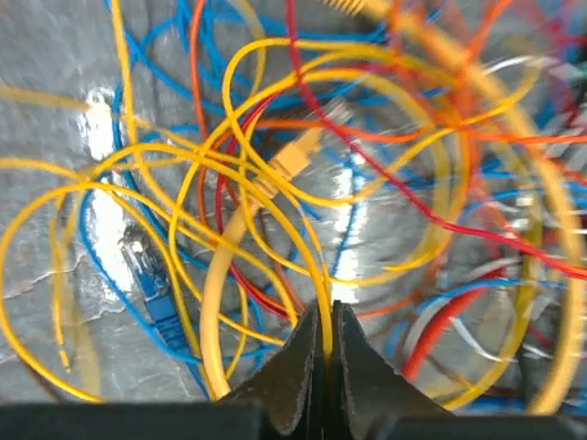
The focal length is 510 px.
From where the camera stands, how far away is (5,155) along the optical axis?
6.75 inches

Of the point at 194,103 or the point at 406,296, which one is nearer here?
the point at 194,103

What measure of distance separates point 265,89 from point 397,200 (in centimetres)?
6.4

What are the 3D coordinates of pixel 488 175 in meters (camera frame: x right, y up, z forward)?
(0.075, 0.017, 0.190)

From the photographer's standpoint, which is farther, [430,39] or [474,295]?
[474,295]

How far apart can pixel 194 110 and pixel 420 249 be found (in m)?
0.100

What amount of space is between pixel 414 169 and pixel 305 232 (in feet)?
0.157

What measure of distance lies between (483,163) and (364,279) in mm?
64

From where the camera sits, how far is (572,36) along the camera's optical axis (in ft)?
0.611

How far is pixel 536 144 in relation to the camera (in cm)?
18.2

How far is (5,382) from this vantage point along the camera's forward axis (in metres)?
0.192

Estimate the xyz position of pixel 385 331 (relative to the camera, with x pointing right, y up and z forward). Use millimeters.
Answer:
(39, -47, 209)

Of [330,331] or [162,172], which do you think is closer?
[330,331]

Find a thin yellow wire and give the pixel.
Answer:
(317, 280)

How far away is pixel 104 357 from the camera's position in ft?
0.641

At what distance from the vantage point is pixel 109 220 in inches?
7.15

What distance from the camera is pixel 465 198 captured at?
193 millimetres

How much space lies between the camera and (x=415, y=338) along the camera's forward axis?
8.34 inches
